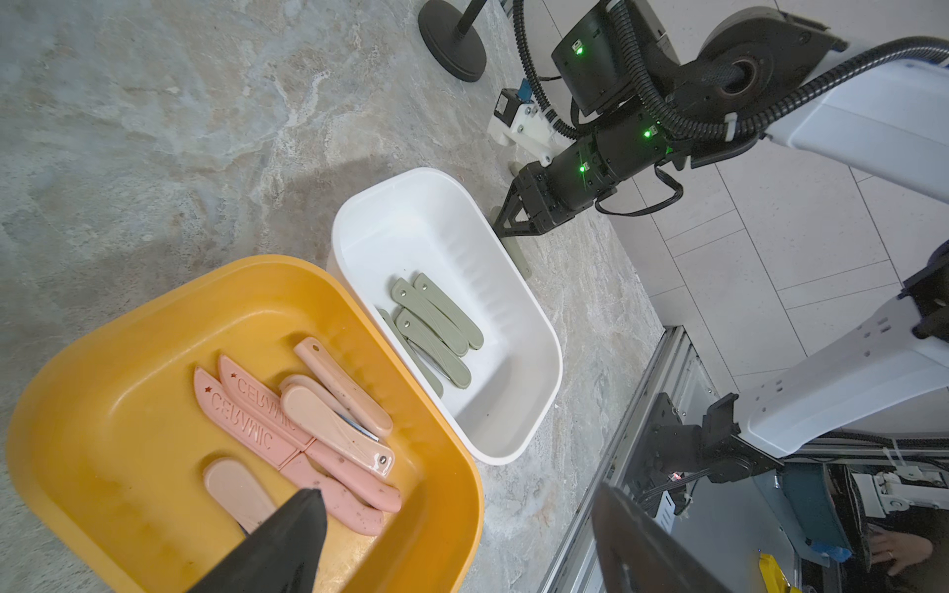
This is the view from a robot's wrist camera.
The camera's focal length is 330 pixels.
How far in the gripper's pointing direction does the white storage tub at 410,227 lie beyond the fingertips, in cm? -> Something like 28.7 cm.
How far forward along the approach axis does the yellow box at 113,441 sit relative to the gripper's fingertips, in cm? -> 7.3 cm forward.
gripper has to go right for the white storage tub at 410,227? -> nope
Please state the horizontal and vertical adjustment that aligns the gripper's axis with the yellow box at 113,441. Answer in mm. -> It's 199 mm left and 61 mm down in the gripper's frame.
